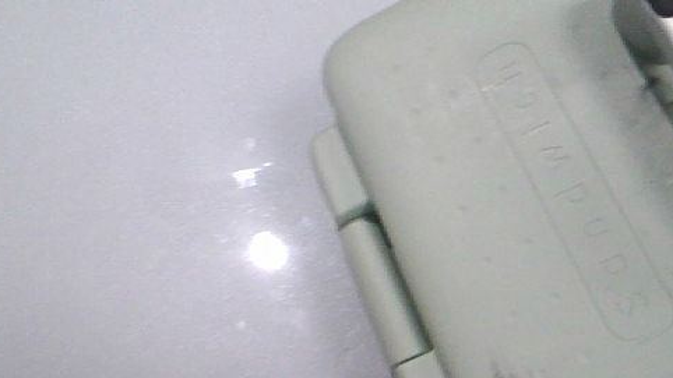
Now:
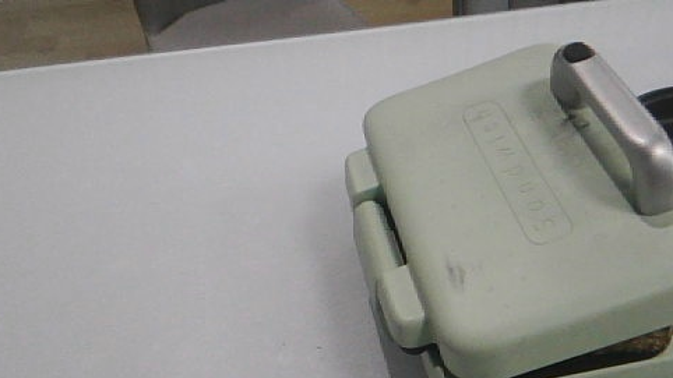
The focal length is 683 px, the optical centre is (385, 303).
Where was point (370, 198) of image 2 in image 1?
[360, 216]
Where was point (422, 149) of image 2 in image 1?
[426, 146]
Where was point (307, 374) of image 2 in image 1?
out of view
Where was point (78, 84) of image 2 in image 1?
out of view
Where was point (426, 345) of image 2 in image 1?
out of view
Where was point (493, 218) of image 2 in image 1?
[552, 287]
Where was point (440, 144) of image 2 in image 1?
[452, 135]
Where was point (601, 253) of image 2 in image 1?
out of view
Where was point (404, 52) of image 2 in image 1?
out of view
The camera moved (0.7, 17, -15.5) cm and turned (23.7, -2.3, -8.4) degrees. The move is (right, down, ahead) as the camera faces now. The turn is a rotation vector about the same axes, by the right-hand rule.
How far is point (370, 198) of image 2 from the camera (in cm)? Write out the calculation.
In image 1: (360, 216)
Lens distortion: small
Without the rotation = (360, 216) rotated by (-23.7, 2.3, 8.4) degrees = (379, 503)
Disparity in y = 503 - 198 = 305 px
Pixels from centre = 503 - 303 = 200 px
Depth = (focal length * move down - pixels from centre * move ahead) / disparity = (683 * 17 - 200 * (-15.5)) / 305 = (11611 - (-3100)) / 305 = 14711 / 305 = 48.2 cm
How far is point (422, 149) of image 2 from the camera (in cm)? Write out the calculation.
In image 1: (426, 146)
Lens distortion: small
Without the rotation = (426, 146) rotated by (-23.7, 2.3, 8.4) degrees = (455, 441)
Disparity in y = 441 - 149 = 292 px
Pixels from centre = 441 - 303 = 138 px
Depth = (focal length * move down - pixels from centre * move ahead) / disparity = (683 * 17 - 138 * (-15.5)) / 292 = (11611 - (-2139)) / 292 = 13750 / 292 = 47.1 cm
